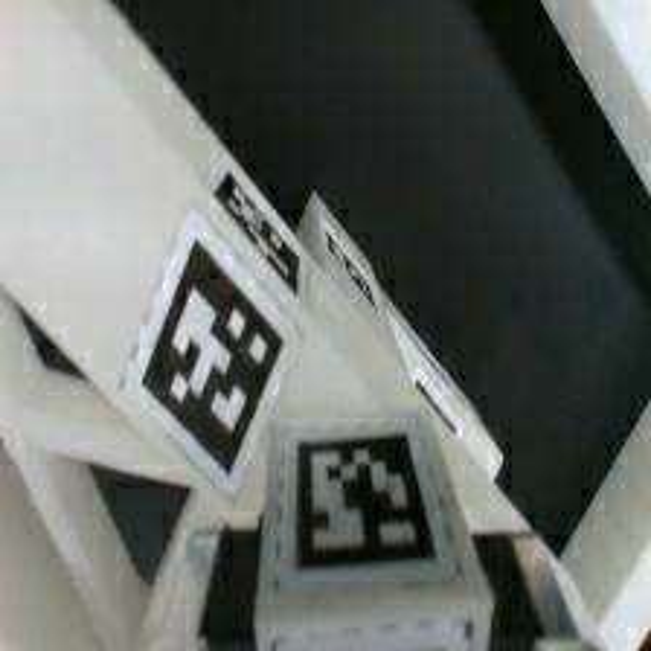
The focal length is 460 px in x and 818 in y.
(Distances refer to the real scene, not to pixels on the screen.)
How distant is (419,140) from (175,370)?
12.2 cm

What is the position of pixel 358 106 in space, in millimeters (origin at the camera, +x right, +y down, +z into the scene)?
(11, -47, 181)

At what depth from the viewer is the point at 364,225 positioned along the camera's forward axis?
0.620ft

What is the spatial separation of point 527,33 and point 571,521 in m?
0.129

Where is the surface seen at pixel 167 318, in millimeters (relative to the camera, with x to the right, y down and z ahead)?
(-33, 0, 92)

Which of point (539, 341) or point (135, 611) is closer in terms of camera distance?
point (135, 611)

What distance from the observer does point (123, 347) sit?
0.092 m

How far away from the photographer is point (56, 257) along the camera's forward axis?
0.088 m

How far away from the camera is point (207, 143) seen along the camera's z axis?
4.03 inches

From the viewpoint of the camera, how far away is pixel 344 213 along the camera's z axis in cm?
18.8

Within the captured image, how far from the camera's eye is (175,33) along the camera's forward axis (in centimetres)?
17.1

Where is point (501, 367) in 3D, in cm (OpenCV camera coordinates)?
(7.6, 1.2, 20.4)

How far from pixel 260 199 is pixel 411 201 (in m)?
0.092

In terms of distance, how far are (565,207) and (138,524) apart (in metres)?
0.200

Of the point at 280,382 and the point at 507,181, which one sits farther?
the point at 507,181

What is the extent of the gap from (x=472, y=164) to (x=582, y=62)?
44 millimetres

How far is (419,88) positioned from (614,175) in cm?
8.6

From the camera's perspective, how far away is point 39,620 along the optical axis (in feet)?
0.357

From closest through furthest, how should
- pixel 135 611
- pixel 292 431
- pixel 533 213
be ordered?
pixel 292 431
pixel 135 611
pixel 533 213

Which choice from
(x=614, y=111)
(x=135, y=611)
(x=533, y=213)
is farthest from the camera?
(x=533, y=213)

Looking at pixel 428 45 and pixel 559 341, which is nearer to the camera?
pixel 428 45

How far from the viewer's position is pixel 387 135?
18.3cm

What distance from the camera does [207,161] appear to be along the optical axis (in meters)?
0.097
